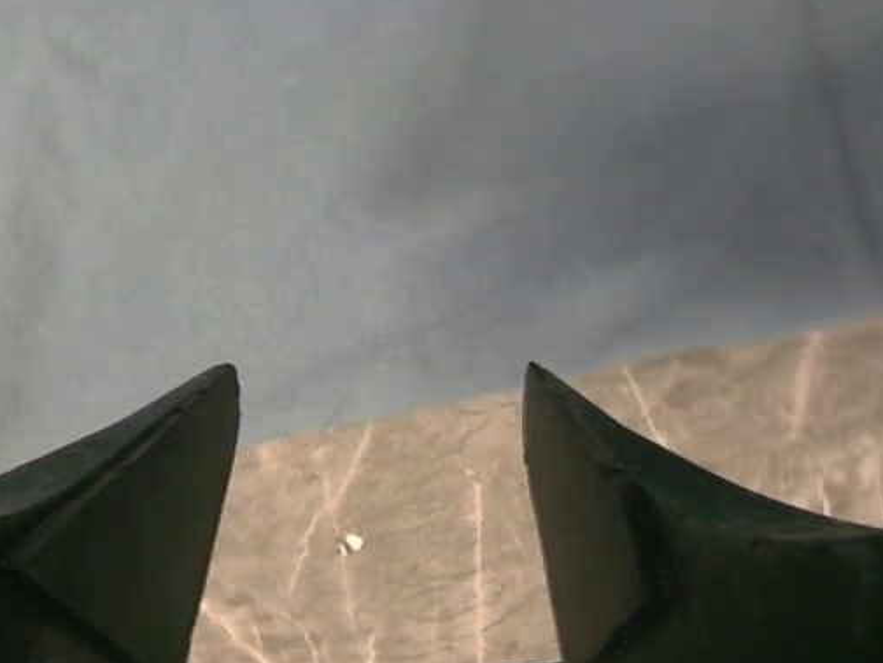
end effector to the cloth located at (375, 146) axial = 2.7in.
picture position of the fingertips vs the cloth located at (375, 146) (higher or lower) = Lower.
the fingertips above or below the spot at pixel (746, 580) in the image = Above.
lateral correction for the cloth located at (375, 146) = 0.1in left.
